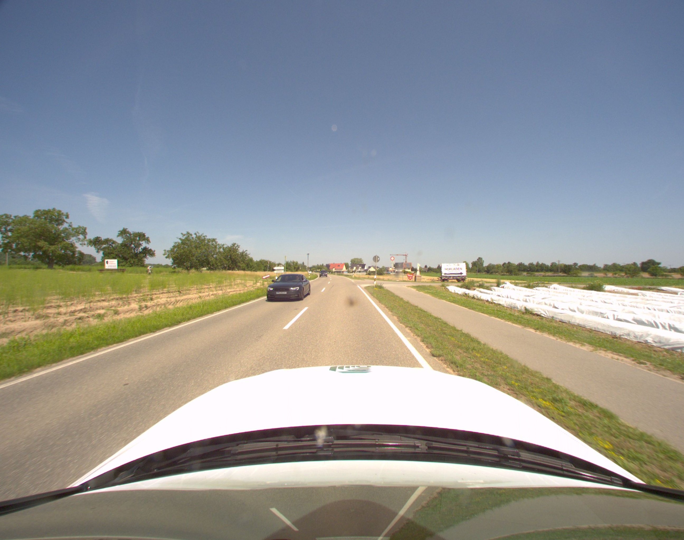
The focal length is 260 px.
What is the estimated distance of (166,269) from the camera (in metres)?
59.2

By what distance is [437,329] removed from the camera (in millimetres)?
6641

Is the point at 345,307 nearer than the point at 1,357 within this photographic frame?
No

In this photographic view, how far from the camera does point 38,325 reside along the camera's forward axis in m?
7.50

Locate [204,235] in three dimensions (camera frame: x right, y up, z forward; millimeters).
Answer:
(-28059, 6374, 50633)

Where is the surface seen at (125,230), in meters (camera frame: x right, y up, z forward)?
(-65.28, 11.04, 75.55)

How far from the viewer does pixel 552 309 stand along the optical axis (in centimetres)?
1156

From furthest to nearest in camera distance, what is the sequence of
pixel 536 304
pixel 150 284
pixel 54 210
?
pixel 54 210
pixel 150 284
pixel 536 304

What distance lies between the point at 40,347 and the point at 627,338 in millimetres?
15046

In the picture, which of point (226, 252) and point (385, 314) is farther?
point (226, 252)

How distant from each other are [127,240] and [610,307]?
329ft

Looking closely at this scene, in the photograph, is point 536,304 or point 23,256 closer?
point 536,304

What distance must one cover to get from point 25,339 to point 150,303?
21.0 feet

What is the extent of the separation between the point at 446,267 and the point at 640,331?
3172 cm

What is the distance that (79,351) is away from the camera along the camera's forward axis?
4.94m

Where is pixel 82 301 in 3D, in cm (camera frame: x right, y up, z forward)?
(-1306, -161, 1267)

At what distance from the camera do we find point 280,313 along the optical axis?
9179 mm

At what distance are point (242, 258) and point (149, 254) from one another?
1467 inches

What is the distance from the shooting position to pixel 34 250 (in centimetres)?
5524

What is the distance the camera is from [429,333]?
6.01 m

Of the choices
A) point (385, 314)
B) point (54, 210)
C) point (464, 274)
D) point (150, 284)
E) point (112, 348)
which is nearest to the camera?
point (112, 348)

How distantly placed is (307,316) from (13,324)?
31.8ft

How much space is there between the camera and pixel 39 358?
4411 millimetres
